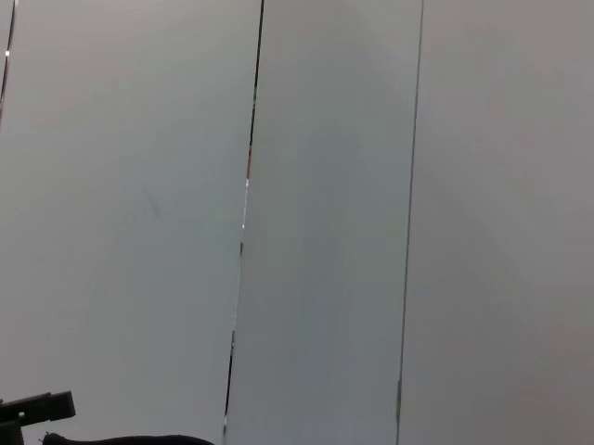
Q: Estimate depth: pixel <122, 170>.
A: 0.893 m
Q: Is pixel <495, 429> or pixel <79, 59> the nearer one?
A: Pixel <495, 429>
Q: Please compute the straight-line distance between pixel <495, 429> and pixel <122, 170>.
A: 0.647 m
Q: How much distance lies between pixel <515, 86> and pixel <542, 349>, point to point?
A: 0.265 m
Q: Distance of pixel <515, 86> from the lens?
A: 0.583 m
